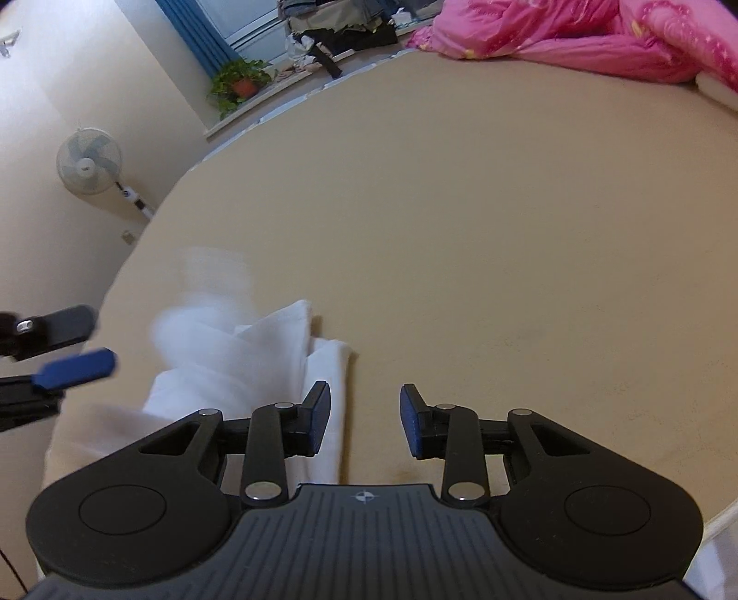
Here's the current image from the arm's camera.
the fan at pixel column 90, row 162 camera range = 127.2 cm
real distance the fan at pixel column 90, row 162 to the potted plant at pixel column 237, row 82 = 100.1 cm
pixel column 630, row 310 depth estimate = 20.8 cm
